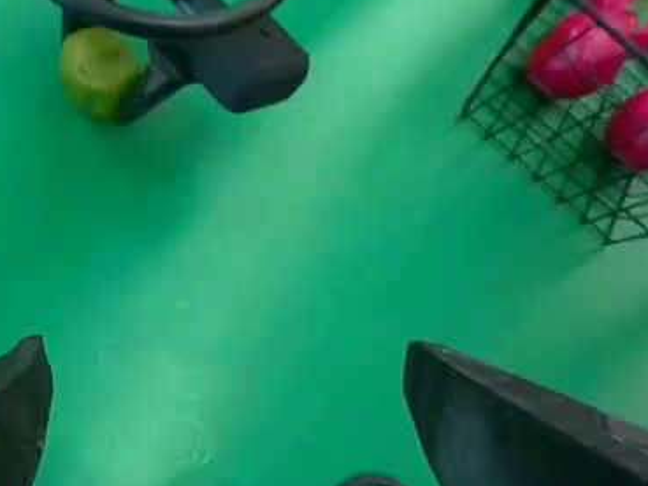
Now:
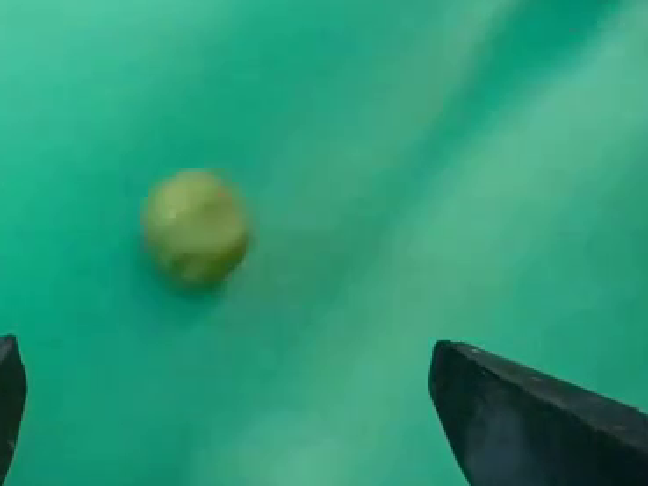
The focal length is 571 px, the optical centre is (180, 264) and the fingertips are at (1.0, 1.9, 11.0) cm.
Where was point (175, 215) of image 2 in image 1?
[79, 60]
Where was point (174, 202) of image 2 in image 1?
[77, 51]
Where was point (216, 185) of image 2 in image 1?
[110, 40]
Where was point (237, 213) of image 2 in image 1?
[129, 58]
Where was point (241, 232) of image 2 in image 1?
[133, 71]
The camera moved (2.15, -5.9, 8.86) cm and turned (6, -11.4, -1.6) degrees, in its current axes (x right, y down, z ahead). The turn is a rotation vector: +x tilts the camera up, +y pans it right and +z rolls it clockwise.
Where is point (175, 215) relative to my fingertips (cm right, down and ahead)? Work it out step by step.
In image 1: (79, 60)
Lens distortion: small
With the camera's turn undone = (79, 60) rotated by (-6, 11.4, 1.6) degrees = (200, 127)
Shift in y = 127 - 215 = -88 px
Pixels from centre = 127 - 264 = -137 px
Depth = (focal length × move down - pixels from centre × move ahead) / shift = (571 × (-5.9) - (-137) × 8.86) / (-88) = (-3368.9 - (-1213.82)) / (-88) = -2155.08 / (-88) = 24.5 cm
Right of the camera = (x - centre x) × depth / focal length = (175 - 180) × 24.5 / 571 = -0.2 cm
Down from the camera = (y - centre y) × depth / focal length = (215 - 264) × 24.5 / 571 = -2.1 cm
From the fingertips = (right, down, depth) - fingertips = (-0.2, -2.1, 24.5) - (1.0, 1.9, 11.0) = (-1.2, -4.0, 13.5) cm
Is that point where the fingertips would close? no
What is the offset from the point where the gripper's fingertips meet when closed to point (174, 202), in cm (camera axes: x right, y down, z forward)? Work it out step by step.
In image 1: (77, 51)
Lens distortion: small
With the camera's turn undone = (77, 51) rotated by (-6, 11.4, 1.6) degrees = (198, 118)
Shift in y = 118 - 202 = -84 px
Pixels from centre = 118 - 264 = -146 px
Depth = (focal length × move down - pixels from centre × move ahead) / shift = (571 × (-5.9) - (-146) × 8.86) / (-84) = (-3368.9 - (-1293.56)) / (-84) = -2075.34 / (-84) = 24.7 cm
Right of the camera = (x - centre x) × depth / focal length = (174 - 180) × 24.7 / 571 = -0.3 cm
Down from the camera = (y - centre y) × depth / focal length = (202 - 264) × 24.7 / 571 = -2.7 cm
From the fingertips = (right, down, depth) - fingertips = (-0.3, -2.7, 24.7) - (1.0, 1.9, 11.0) = (-1.3, -4.6, 13.7) cm
Is that point where the fingertips would close? no
